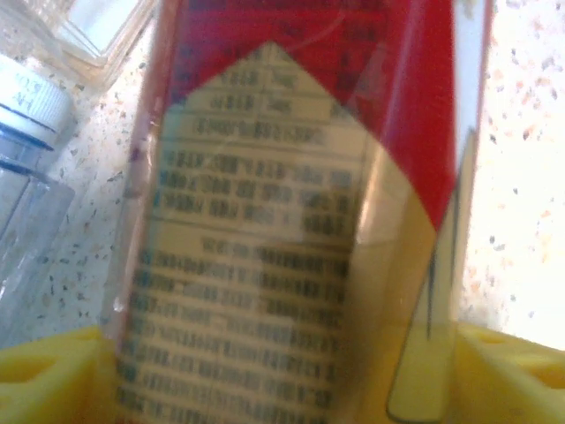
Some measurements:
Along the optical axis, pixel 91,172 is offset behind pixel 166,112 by 67 mm.
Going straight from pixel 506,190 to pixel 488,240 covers 16 mm.
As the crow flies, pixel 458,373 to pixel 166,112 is 80 mm.
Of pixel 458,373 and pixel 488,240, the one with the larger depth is pixel 488,240.
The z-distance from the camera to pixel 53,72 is 140 mm.
